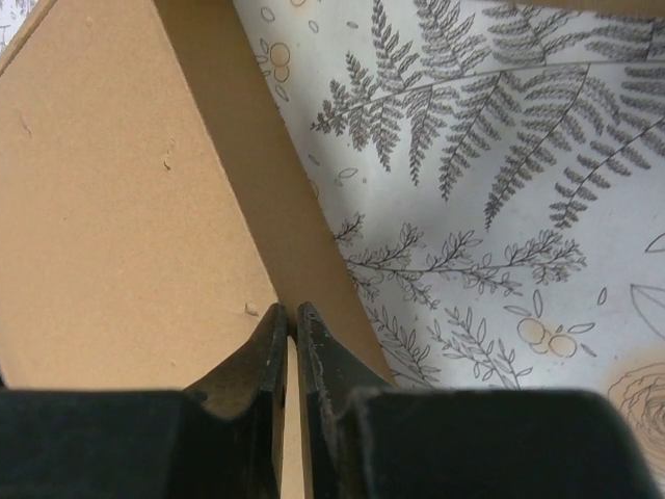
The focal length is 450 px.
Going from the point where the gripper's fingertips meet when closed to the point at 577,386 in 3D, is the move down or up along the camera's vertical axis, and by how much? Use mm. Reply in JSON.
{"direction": "down", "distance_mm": 27}

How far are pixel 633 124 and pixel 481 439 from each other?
0.446ft

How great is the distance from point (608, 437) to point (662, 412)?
0.480 ft

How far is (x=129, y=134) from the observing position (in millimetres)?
169

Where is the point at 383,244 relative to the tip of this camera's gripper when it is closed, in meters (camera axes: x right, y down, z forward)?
(0.034, -0.022, 0.039)

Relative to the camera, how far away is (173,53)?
148mm

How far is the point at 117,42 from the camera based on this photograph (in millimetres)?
160

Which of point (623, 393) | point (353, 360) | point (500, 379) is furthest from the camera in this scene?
point (500, 379)

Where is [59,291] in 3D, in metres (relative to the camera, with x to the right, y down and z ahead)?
(-0.149, 0.023, 0.233)

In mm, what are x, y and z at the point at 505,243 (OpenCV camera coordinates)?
(60, -2, 161)

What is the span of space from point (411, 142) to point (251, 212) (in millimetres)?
66

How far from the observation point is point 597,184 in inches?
5.60

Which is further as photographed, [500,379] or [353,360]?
[500,379]

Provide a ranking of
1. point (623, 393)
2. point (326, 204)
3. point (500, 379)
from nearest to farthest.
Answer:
point (623, 393)
point (500, 379)
point (326, 204)

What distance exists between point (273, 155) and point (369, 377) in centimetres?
11.9

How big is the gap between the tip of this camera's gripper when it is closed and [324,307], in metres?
0.03

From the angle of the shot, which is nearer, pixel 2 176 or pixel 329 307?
pixel 329 307

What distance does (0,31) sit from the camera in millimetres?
332

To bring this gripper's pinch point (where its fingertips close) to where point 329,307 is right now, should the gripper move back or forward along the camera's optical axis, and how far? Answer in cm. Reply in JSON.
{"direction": "forward", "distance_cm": 2.6}

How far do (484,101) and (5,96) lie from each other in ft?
0.74

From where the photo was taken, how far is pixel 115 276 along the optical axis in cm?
19.8

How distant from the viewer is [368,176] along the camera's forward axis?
185 mm

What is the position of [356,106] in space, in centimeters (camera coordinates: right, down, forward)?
(0.9, -5.7, 18.0)

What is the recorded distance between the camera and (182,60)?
150 millimetres

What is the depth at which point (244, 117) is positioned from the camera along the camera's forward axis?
6.78 inches

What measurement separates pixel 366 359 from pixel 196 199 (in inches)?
3.61

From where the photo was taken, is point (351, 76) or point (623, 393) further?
point (351, 76)
